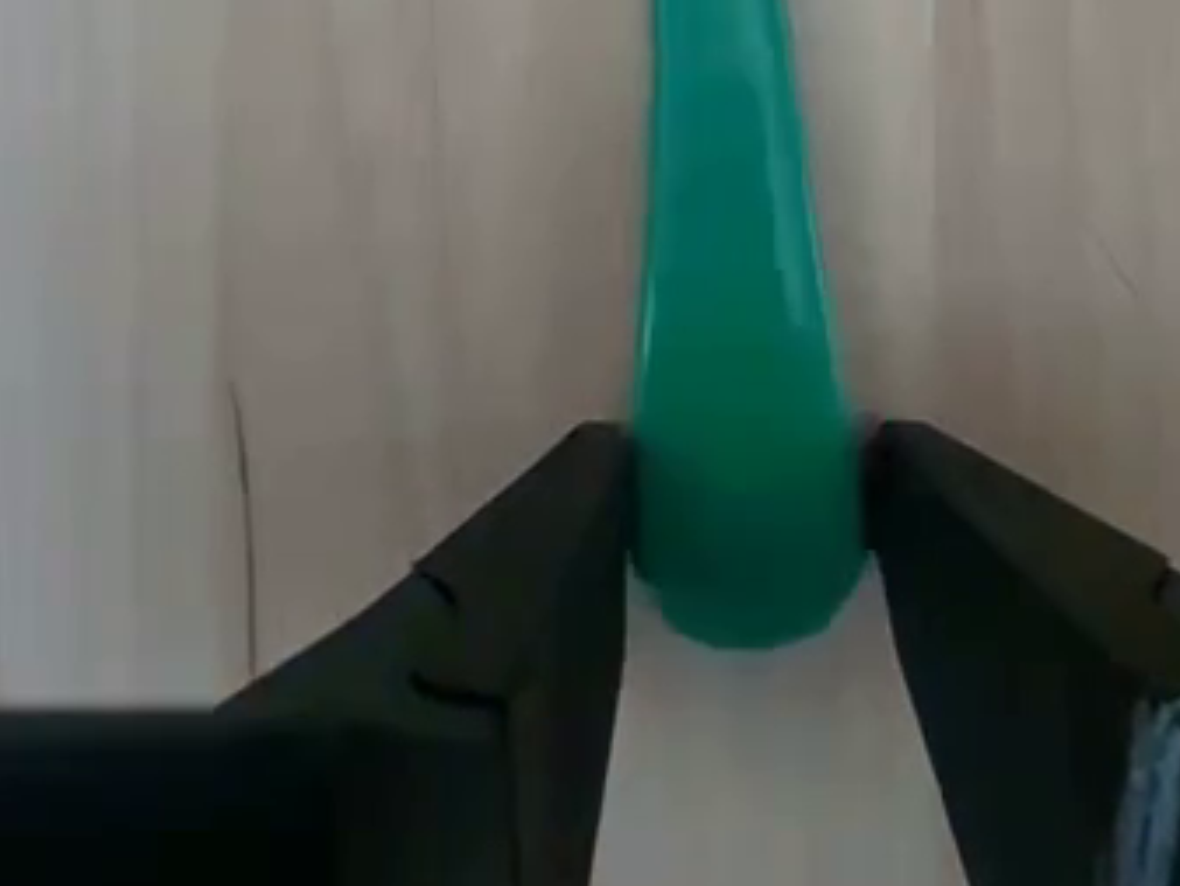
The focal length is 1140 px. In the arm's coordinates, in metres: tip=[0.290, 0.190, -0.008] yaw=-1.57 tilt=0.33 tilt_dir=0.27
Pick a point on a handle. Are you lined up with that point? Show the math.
Handle: pixel (744, 460)
Where the gripper would land: (770, 473)
Error right in the picture: about -0.002 m
Error up in the picture: about 0.003 m
Picture right, in the arm's axes = (cos(yaw), sin(yaw)) = (cos(-1.57), sin(-1.57)) = (0.001, -1.000)
Picture up, in the arm's axes = (-sin(yaw), cos(yaw)) = (1.000, 0.001)
Move = error right * picture right + error up * picture up = -0.002 * (0.001, -1.000) + 0.003 * (1.000, 0.001) = (0.003, 0.002) m
New position = tip + move = (0.290, 0.190) + (0.003, 0.002) = (0.293, 0.192) m
Distance to move = sqrt(0.003^2 + 0.002^2) = 0.004 m
Lined up (within 0.02 m)? 0.004 < 0.02, so yes
